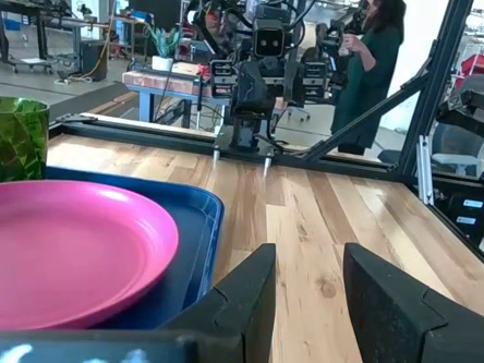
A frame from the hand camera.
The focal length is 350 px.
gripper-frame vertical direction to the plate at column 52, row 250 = down
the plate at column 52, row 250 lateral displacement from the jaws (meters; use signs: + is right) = -0.237
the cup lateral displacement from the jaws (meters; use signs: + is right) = -0.323
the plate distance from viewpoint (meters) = 0.346
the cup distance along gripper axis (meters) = 0.301
